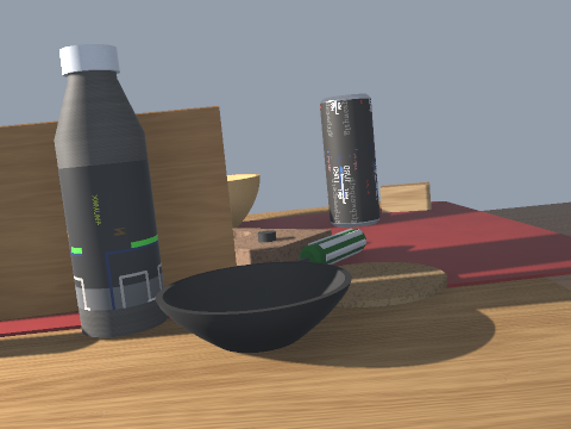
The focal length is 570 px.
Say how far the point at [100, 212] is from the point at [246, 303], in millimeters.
92
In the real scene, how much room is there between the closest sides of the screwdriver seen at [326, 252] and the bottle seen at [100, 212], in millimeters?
57
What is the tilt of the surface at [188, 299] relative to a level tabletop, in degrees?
49
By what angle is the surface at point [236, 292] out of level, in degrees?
45
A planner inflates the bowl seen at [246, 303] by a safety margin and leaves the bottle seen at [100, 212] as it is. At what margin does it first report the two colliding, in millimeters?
15
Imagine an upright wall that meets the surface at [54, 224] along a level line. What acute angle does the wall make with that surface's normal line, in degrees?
90
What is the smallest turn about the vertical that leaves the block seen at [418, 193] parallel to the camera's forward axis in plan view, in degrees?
76
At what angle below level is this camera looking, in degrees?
7
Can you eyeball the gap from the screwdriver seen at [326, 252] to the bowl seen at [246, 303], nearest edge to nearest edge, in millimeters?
27
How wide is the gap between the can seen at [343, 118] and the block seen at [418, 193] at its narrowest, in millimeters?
47
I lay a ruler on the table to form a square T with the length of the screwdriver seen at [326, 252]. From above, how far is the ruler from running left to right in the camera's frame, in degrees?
36
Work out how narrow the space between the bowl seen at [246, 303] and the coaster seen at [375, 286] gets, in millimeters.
15
